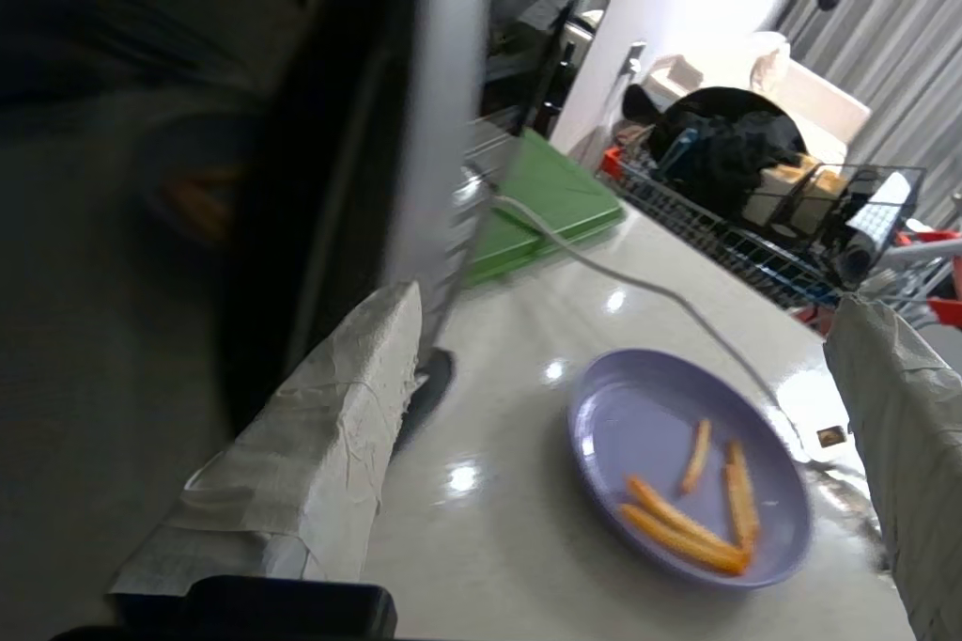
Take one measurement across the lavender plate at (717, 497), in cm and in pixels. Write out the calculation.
Physical size: about 19.5 cm
Edge pixels: (582, 375), (797, 569)
Size in the image = sqrt((797 - 582)^2 + (569 - 375)^2) = 290 px
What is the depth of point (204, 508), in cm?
7.4
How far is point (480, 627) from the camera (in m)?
0.31
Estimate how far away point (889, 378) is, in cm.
10.7
